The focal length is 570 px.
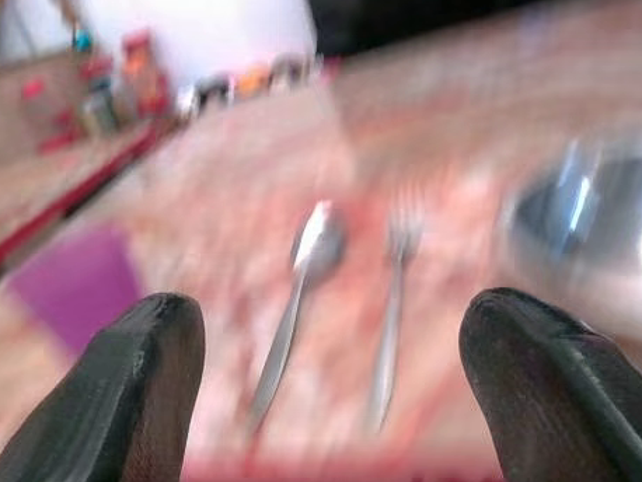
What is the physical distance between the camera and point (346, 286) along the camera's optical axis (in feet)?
1.131

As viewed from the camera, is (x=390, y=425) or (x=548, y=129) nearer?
(x=390, y=425)

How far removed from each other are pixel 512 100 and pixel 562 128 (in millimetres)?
123

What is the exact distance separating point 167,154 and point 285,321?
1.889 ft

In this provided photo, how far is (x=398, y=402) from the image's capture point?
24.7 centimetres

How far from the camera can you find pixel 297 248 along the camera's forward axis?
1.282ft

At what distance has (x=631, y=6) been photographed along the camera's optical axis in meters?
0.862

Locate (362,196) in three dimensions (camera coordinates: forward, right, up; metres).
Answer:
(0.468, 0.033, 0.035)

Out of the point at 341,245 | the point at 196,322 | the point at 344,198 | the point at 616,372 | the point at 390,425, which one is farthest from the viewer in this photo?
the point at 344,198

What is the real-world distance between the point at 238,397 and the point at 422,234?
16.8cm

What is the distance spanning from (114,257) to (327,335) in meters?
0.122

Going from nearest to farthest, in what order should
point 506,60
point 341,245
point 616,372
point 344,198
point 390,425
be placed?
point 616,372
point 390,425
point 341,245
point 344,198
point 506,60

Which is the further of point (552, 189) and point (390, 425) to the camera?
point (552, 189)

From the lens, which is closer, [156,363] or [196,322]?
[156,363]

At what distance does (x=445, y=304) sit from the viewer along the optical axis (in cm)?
30.2

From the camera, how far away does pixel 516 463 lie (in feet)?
0.268

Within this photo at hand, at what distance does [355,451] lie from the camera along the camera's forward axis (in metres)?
0.230

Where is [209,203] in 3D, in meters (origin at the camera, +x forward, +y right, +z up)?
(0.565, -0.110, 0.036)

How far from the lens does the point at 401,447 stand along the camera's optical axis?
225 mm

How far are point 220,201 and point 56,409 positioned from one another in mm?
512

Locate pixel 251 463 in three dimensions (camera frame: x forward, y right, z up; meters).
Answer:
(0.242, -0.030, -0.097)

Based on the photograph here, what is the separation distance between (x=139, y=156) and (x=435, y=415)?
0.857 metres

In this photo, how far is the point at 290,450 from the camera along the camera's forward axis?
0.238 meters
